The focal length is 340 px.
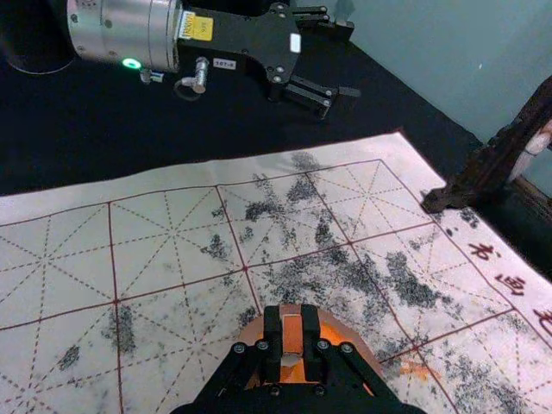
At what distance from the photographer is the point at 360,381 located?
0.394 ft

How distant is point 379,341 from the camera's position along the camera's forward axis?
245 millimetres

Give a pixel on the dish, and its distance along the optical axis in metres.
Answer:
(329, 331), 0.228 metres

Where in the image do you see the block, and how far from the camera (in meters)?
[291,333], 0.148 meters

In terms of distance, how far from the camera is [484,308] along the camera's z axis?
27.0 cm

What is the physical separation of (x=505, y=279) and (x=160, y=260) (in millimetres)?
294

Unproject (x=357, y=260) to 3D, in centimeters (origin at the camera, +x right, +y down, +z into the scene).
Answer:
(7.2, 4.6, 29.4)

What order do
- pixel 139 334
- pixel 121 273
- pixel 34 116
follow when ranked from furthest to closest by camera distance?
pixel 34 116 → pixel 121 273 → pixel 139 334

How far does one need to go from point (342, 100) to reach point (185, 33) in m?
0.132

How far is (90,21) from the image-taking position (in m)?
0.241

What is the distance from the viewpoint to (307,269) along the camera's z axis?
282mm

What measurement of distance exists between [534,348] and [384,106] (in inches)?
13.57

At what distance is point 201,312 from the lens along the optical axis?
24.7 cm

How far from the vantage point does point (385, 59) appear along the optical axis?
1.892ft

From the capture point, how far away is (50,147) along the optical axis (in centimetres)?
34.8

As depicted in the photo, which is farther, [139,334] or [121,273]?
[121,273]

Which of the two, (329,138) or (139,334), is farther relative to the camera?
(329,138)

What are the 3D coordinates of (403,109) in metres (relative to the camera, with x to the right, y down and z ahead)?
(0.185, -0.141, 0.485)

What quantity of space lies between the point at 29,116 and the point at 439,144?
0.489 meters
